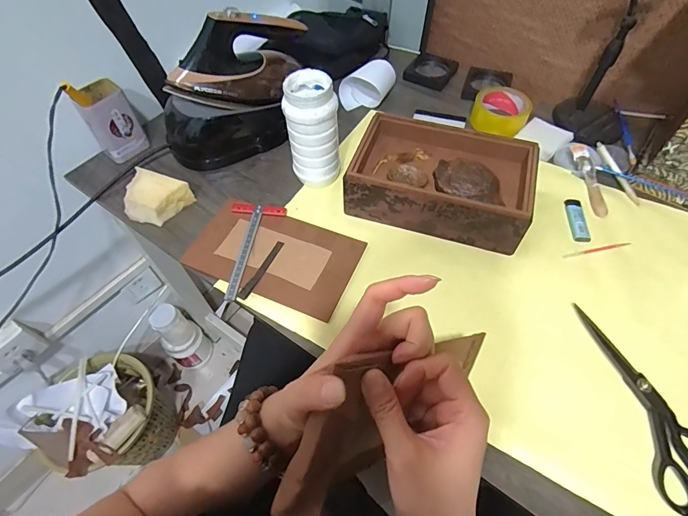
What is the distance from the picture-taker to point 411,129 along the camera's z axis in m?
0.611

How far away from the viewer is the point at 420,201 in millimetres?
538

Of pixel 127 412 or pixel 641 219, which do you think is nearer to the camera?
pixel 641 219

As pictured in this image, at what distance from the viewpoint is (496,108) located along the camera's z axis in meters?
0.744

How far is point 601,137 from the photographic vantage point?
2.228ft

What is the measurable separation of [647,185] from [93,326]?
1180 mm

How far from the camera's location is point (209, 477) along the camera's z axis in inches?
13.16

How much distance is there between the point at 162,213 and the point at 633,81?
0.826 metres

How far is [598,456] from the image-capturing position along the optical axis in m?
0.420

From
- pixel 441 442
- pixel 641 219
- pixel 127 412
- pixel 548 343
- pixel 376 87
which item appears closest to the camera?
pixel 441 442

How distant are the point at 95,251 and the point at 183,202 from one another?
1.164ft

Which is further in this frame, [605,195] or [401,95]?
[401,95]

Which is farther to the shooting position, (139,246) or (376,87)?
(139,246)

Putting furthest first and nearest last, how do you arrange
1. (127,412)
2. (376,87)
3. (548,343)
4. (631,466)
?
(127,412) → (376,87) → (548,343) → (631,466)

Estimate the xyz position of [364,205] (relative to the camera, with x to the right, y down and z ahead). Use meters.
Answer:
(0.031, -0.079, 0.580)

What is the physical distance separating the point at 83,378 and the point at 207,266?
1.973 ft

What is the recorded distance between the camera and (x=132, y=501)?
1.102 feet

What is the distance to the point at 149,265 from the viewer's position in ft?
3.143

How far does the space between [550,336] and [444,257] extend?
0.567 ft

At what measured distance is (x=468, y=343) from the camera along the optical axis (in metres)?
0.383

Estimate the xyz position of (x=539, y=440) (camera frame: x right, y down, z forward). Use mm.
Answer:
(218, 203, 432)

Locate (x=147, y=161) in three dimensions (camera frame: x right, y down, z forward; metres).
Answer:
(-0.345, -0.169, 0.680)

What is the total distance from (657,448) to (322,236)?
47.1 centimetres
